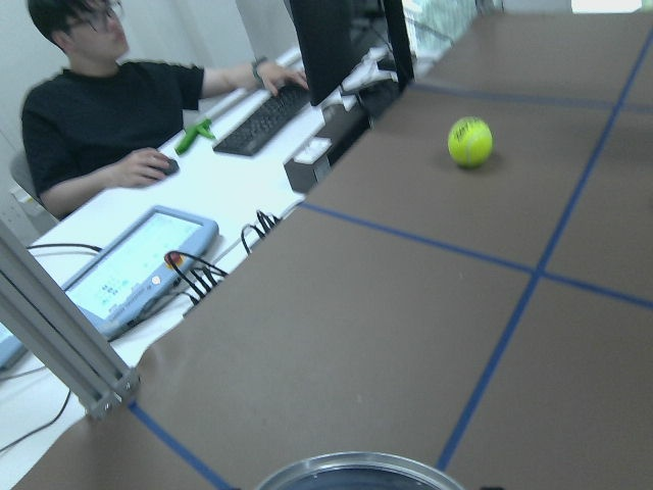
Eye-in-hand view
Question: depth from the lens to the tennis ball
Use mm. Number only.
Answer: 690

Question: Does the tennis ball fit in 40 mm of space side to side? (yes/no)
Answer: no

